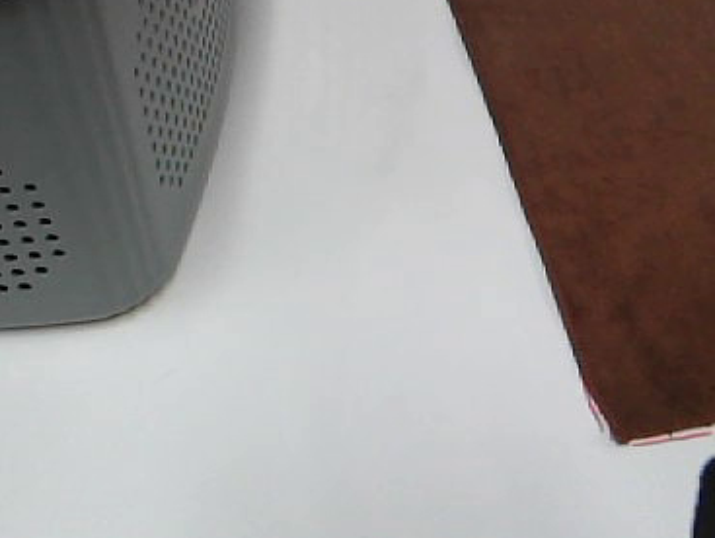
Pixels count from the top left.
How far does the camera sit from the point at (493, 505), in cm? Use a full sentence.
The camera is separated from the point at (493, 505) by 39.4 cm.
ok so the point at (392, 240) and the point at (265, 455), which one is further away from the camera in this shot
Use a full sentence.
Between the point at (392, 240) and the point at (265, 455), the object deeper in the scene is the point at (392, 240).
Distance of the point at (63, 347) from the lens, in cm? Use a full sentence.
Measured from the camera, the point at (63, 347) is 45.4 cm away.
